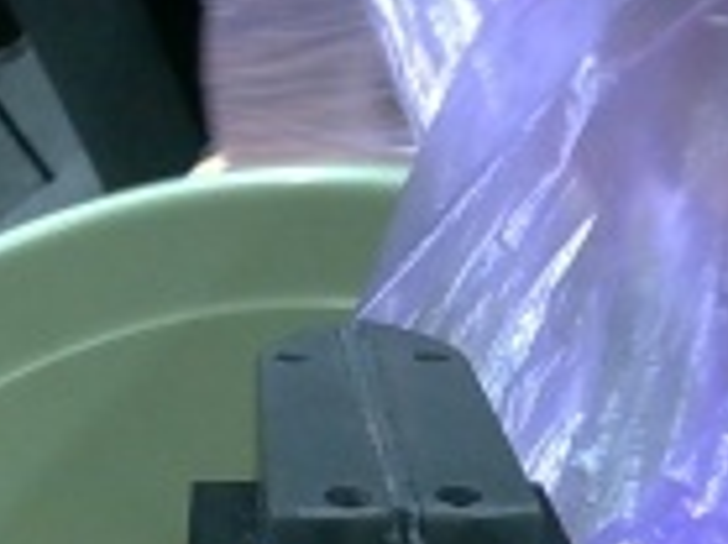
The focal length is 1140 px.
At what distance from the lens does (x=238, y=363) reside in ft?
0.871

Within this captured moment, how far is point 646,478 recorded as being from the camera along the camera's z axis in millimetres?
151

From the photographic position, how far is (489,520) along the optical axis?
0.084 metres

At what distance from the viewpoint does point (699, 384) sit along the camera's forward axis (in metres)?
0.160

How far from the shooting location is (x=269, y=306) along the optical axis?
0.260 m

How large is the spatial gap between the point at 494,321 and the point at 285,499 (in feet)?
0.292

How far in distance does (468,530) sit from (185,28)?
1.523 meters

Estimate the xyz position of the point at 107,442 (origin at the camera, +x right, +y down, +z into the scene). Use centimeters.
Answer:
(-6.2, 4.1, 26.7)

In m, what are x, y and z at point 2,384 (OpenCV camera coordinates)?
(-0.084, 0.026, 0.256)

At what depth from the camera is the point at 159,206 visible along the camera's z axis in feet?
0.832

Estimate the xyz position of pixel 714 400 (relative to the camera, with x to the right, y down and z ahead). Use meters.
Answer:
(0.047, 0.018, 0.158)

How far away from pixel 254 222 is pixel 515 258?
0.304ft

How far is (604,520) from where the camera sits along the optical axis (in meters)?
0.147

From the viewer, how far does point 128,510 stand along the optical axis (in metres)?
0.271

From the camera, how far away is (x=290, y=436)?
0.311 feet
